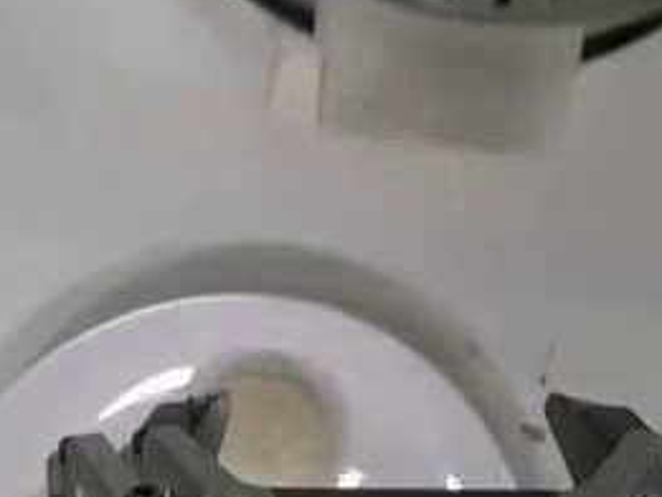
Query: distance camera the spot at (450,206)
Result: 17.7 in
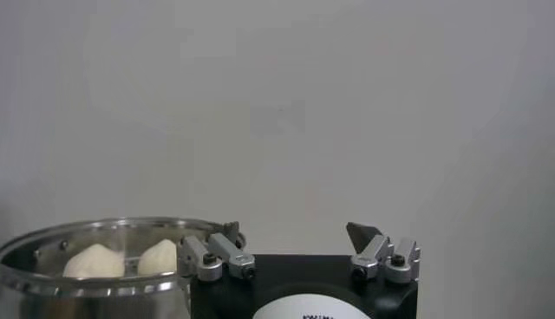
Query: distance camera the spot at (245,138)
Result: 26.2 in
